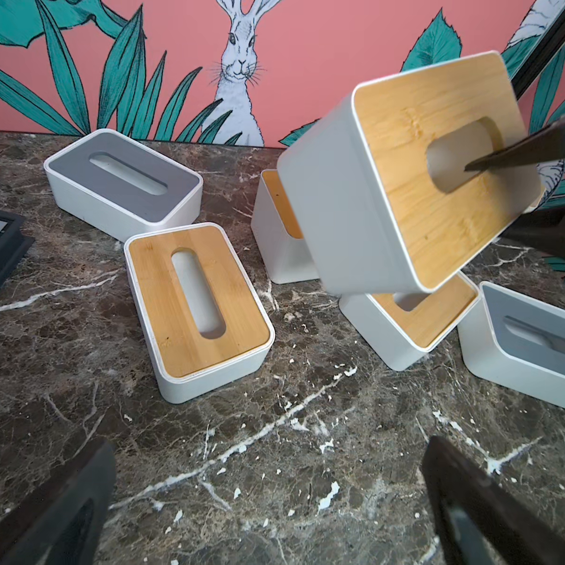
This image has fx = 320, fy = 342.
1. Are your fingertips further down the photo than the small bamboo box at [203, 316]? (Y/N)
Y
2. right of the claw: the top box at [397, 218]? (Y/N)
Y
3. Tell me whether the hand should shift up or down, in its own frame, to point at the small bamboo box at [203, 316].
down
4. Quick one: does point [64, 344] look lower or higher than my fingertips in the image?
higher
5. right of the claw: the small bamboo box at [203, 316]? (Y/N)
N
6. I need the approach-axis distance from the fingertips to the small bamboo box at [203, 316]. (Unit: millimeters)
227 millimeters
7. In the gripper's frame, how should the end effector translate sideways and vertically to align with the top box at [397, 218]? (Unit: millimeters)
right 80 millimeters; up 30 millimeters
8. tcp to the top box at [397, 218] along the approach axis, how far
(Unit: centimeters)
12.3 centimeters
